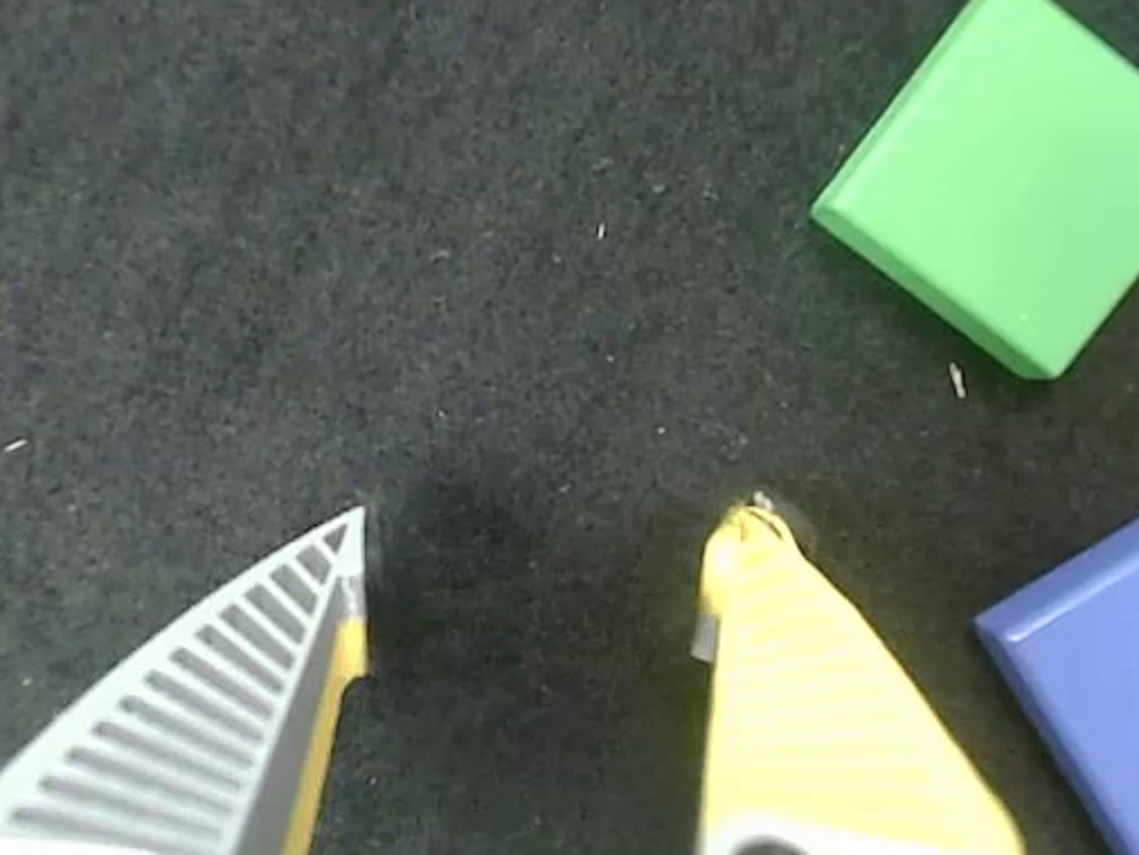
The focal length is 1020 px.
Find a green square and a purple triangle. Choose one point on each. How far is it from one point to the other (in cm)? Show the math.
Green square: at (1005, 174), depth ≈ 12.0 cm
Purple triangle: at (1106, 646), depth ≈ 12.6 cm
Difference across the image ≈ 5.9 cm
Depth difference = 12.6 − 12.0 = 0.6 cm
Total distance = √(difference across the image² + depth difference²) = √(5.9² + 0.6²) = 5.9 cm
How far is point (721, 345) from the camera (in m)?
0.130
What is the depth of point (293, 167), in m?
0.130
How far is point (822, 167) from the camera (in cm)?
12.9
